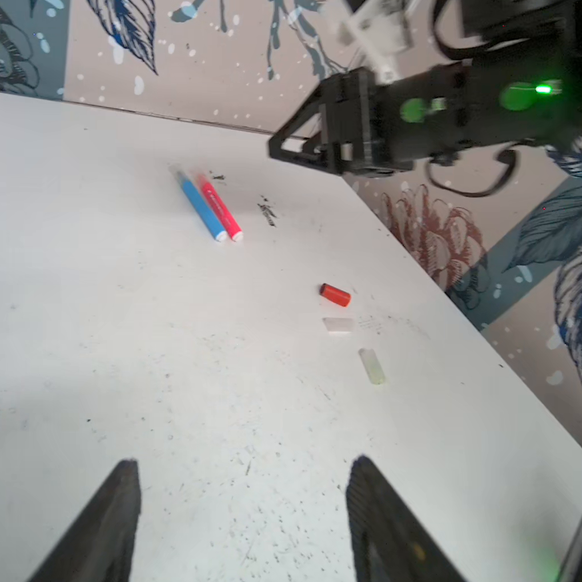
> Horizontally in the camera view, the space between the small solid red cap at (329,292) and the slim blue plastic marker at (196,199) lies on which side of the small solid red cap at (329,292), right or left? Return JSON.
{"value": "left"}
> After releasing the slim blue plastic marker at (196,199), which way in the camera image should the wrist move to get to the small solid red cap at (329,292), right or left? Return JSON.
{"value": "right"}
